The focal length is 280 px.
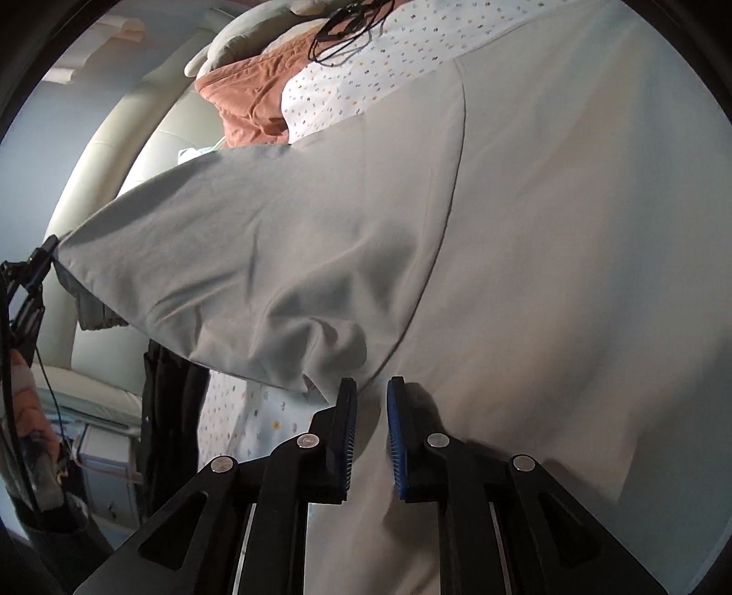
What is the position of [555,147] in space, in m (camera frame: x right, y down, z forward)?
(0.086, -0.079, 0.092)

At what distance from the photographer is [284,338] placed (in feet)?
0.476

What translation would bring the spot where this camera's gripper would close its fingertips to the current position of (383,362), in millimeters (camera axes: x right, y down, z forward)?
(6, -15, 8)

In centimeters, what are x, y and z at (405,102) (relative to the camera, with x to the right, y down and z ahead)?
(3.0, -18.3, 19.0)

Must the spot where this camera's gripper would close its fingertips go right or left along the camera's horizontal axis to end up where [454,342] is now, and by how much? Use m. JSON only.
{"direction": "right", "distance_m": 0.032}

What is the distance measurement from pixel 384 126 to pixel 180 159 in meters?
0.859

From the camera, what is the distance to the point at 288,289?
15.1 centimetres

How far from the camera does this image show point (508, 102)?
0.381ft

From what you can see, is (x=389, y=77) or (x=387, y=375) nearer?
(x=387, y=375)

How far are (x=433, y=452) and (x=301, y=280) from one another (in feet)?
0.370

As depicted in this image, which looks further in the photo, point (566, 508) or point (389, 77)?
point (389, 77)

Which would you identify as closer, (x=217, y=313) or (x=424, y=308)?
(x=424, y=308)

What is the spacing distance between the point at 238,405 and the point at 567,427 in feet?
0.917

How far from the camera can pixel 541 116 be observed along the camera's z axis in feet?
0.325

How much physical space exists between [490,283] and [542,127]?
9.1cm

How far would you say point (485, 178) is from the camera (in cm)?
11.9

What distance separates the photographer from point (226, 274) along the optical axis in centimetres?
16.7

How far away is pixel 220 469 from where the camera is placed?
0.210 feet

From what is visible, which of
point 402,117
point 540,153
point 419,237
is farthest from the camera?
point 402,117

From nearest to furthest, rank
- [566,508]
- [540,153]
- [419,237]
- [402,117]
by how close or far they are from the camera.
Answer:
[566,508] → [540,153] → [419,237] → [402,117]

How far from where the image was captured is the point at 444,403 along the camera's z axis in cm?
10.3

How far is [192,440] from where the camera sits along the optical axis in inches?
13.51

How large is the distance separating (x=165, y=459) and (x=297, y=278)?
397mm

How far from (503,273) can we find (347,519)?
135 millimetres

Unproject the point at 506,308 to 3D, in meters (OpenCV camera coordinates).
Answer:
(0.050, -0.003, 0.095)

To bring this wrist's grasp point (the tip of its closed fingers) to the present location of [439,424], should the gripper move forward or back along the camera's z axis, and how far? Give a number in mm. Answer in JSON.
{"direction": "back", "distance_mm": 28}

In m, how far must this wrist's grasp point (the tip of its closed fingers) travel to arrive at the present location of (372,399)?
0.004
